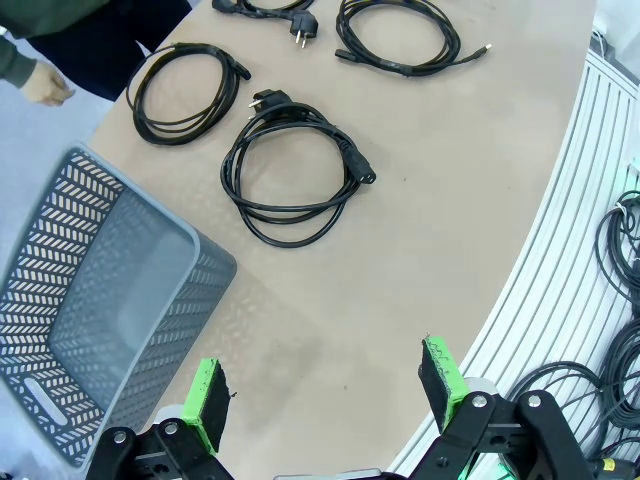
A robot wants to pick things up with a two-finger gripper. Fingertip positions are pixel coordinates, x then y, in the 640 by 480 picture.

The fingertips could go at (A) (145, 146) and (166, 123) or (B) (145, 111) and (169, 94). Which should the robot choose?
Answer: A

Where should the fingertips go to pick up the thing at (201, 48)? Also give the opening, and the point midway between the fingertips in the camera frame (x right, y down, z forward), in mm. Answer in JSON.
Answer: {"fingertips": [[128, 128], [150, 108]], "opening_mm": 41, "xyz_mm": [-242, -180, 443]}

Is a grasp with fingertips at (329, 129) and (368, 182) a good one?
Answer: No

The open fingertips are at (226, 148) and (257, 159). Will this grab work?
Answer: Yes

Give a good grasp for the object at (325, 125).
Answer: [[311, 147], [342, 123]]

